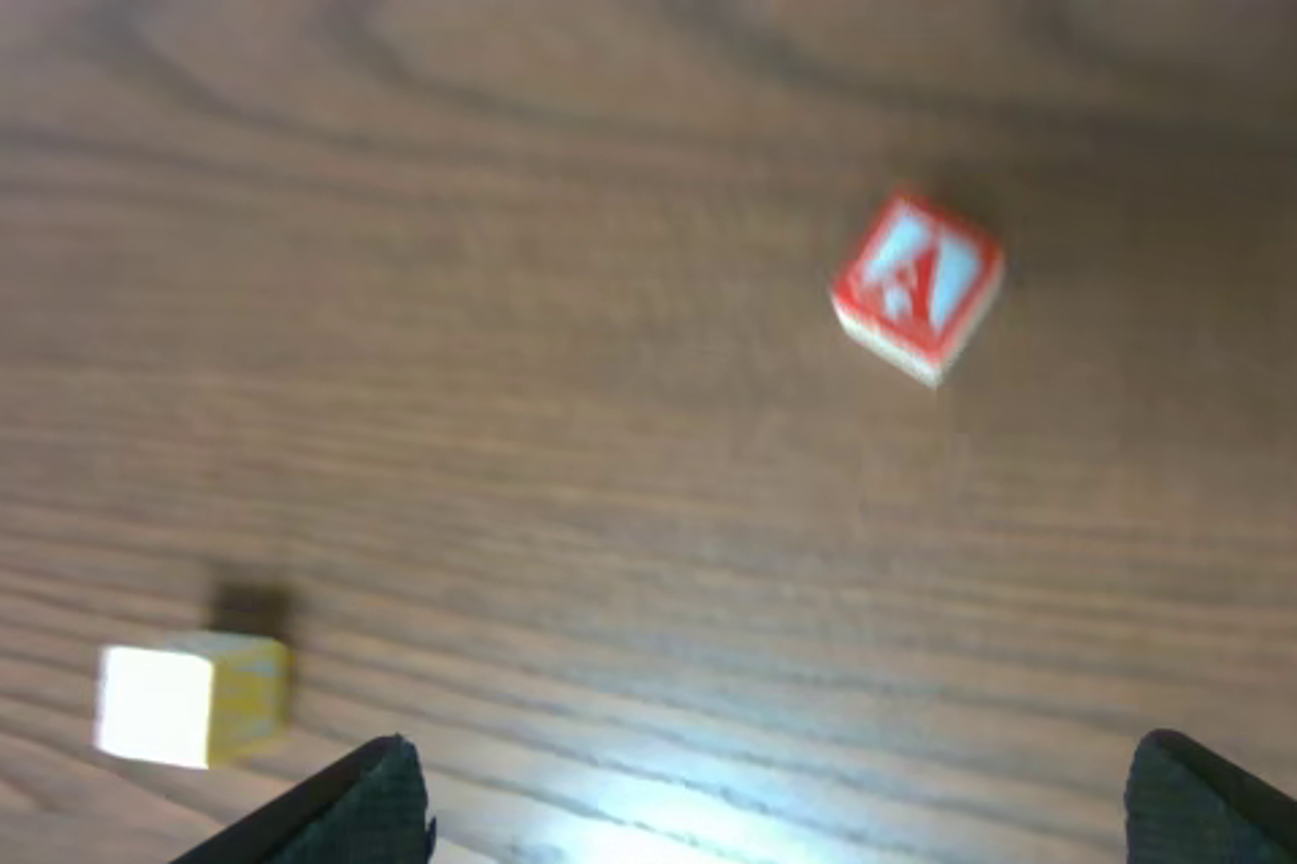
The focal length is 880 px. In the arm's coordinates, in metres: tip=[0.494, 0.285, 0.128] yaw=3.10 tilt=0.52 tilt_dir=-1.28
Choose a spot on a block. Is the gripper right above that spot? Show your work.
Block: at (919, 283)
Going straight down, the gripper lands at: (863, 648)
Gap right in the image ≈ 0.015 m
Gap up in the image ≈ 0.088 m
Image right, in the arm's axes = (cos(yaw), sin(yaw)) = (cos(3.10), sin(3.10)) = (-0.999, 0.042)
Image up, in the arm's axes = (-sin(yaw), cos(yaw)) = (-0.042, -0.999)
Move = gap right * image right + gap up * image up = 0.015 * (-0.999, 0.042) + 0.088 * (-0.042, -0.999) = (-0.019, -0.087) m
Target = tip + move = (0.494, 0.285) + (-0.019, -0.087) = (0.475, 0.198) m
Length of the move = sqrt((-0.019)^2 + (-0.087)^2) = 0.089 m
Lined up (within 0.02 m)? 0.089 >= 0.02, so no
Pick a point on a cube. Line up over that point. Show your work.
Cube: at (190, 692)
Going straight down, the gripper lands at: (863, 648)
Gap right in the image ≈ -0.176 m
Gap up in the image ≈ -0.013 m
Image right, in the arm's axes = (cos(yaw), sin(yaw)) = (cos(3.10), sin(3.10)) = (-0.999, 0.042)
Image up, in the arm's axes = (-sin(yaw), cos(yaw)) = (-0.042, -0.999)
Move = gap right * image right + gap up * image up = -0.176 * (-0.999, 0.042) + (-0.013) * (-0.042, -0.999) = (0.176, 0.006) m
Target = tip + move = (0.494, 0.285) + (0.176, 0.006) = (0.670, 0.291) m
Length of the move = sqrt(0.176^2 + 0.006^2) = 0.176 m
Already lined up (within 0.02 m)? 0.176 >= 0.02, so no
